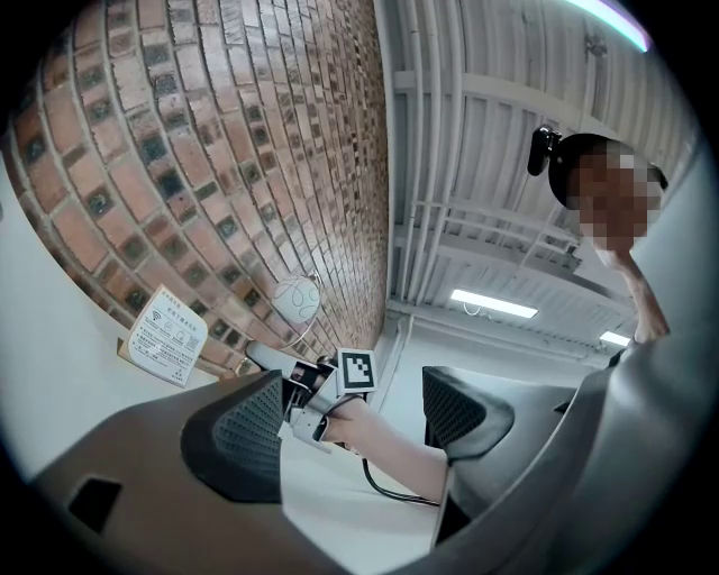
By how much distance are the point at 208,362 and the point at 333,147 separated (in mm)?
834

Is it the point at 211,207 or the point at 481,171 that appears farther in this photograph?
the point at 481,171

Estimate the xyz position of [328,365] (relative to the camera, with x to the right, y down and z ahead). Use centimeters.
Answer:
(-3.6, 11.3, 22.0)

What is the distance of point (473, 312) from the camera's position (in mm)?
2729

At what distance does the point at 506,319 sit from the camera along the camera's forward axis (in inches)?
96.89

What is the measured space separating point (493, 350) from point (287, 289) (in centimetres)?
370.2

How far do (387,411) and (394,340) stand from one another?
1248 millimetres

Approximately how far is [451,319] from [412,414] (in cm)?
171.4

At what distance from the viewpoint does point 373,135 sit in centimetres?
83.9

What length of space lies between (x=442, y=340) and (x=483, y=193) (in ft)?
8.14

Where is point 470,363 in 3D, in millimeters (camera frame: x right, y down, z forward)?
(2040, 1407, 2506)

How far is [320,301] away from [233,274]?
0.48 metres

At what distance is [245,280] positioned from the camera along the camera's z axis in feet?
1.34

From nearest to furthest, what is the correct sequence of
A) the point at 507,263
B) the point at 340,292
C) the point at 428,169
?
the point at 340,292 → the point at 428,169 → the point at 507,263

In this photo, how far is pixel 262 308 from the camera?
483 mm

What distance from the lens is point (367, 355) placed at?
254 mm

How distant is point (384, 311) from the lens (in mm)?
2988

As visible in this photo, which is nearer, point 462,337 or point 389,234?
point 389,234

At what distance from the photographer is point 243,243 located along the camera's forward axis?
0.38 metres

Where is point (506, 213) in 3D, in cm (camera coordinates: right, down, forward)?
(157.7, -73.2, 134.7)

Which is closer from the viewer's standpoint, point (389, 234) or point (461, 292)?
point (389, 234)

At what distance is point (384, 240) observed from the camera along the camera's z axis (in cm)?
166.8

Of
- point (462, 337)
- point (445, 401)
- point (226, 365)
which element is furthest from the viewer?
point (462, 337)
